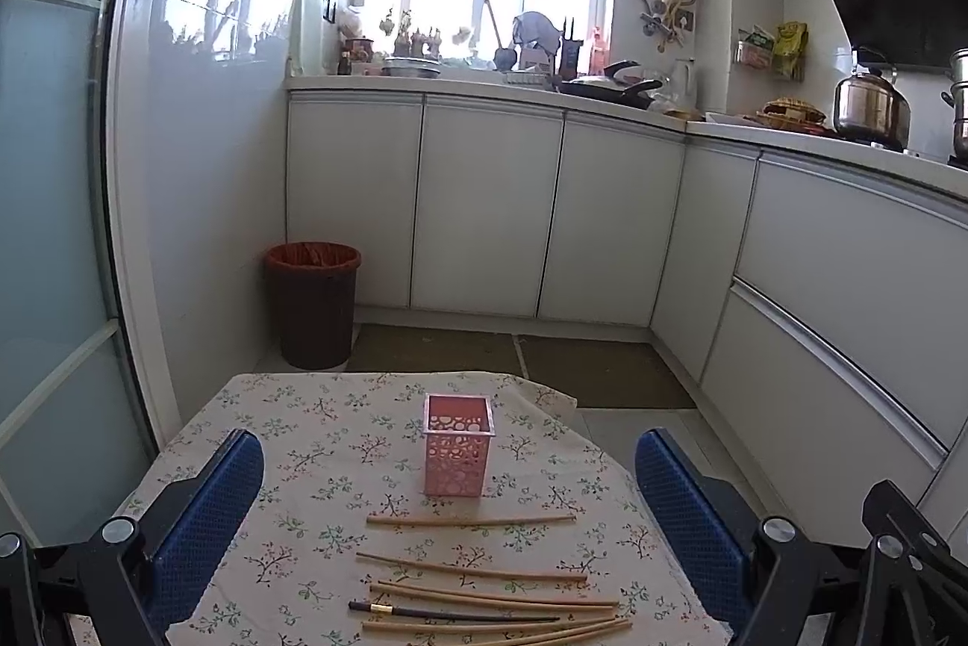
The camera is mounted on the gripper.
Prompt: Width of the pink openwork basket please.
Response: 6.9 centimetres

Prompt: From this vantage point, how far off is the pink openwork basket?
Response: 47.7 centimetres

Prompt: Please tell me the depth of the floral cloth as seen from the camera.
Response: 31.5 centimetres

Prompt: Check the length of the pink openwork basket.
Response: 12.0 centimetres

